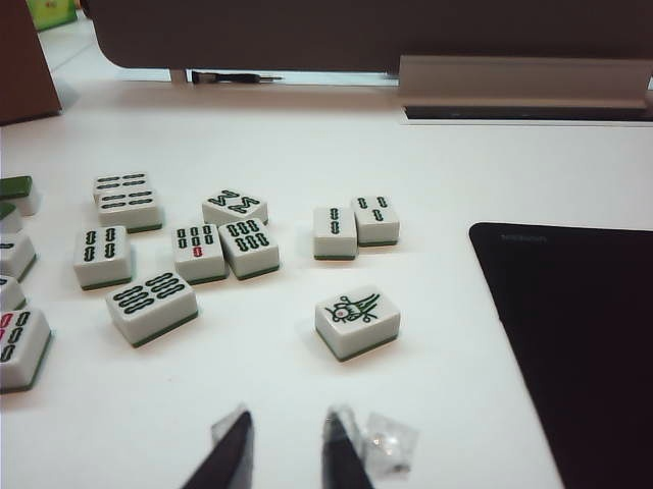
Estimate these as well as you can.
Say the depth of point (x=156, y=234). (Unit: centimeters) 37.2 cm
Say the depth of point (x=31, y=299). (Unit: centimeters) 30.5 cm
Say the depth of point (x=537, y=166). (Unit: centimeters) 49.6 cm
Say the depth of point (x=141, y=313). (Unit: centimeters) 26.7 cm
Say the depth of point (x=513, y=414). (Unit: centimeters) 24.5 cm
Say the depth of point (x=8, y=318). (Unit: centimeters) 26.0 cm
